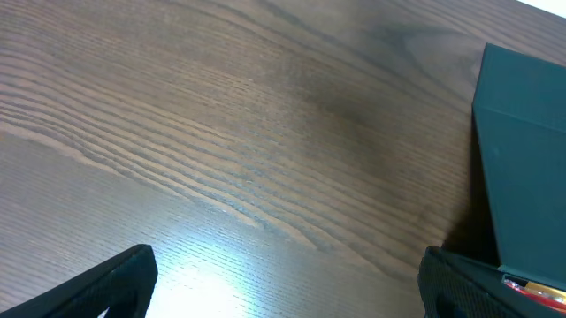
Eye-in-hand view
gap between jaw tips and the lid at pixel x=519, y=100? 36.8 centimetres.
